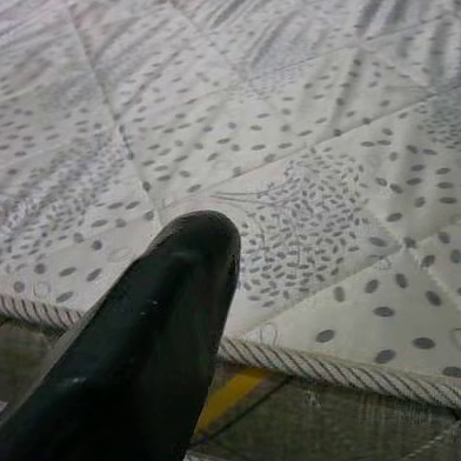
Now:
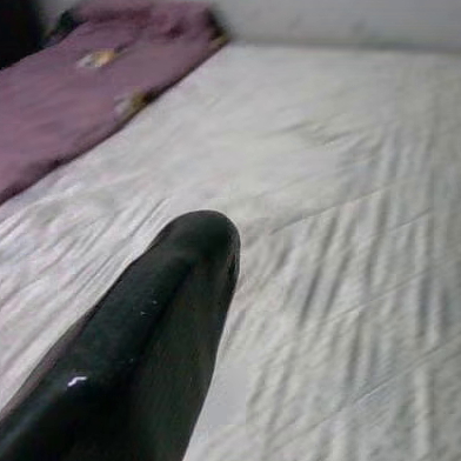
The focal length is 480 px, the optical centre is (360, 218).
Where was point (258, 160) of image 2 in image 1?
out of view
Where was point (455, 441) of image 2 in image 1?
[372, 106]
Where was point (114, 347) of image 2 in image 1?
on the gripper
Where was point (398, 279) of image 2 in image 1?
out of view
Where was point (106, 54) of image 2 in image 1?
out of view
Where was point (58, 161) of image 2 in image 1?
out of view
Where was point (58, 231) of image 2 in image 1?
out of view
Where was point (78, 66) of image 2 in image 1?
out of view
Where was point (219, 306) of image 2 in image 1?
on the gripper
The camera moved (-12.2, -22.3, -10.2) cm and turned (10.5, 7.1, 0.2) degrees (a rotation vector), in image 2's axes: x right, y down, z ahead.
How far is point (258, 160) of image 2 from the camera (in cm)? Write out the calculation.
Match in image 1: out of view, so can't triangulate
Depth by eye: about 87.1 cm
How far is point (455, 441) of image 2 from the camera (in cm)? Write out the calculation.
Match in image 1: (372, 106)
Lens distortion: small
With the camera's turn undone = (372, 106) rotated by (-10.5, -7.1, -0.2) degrees = (312, 196)
Disparity in y = 196 - 441 = -245 px
Pixels from centre = 196 - 218 = -22 px
Depth = (focal length * move down - pixels from centre * move ahead) / disparity = (480 * (-22.3) - (-22) * (-10.2)) / (-245) = (-10704 - 224.4) / (-245) = -10928.4 / (-245) = 44.6 cm
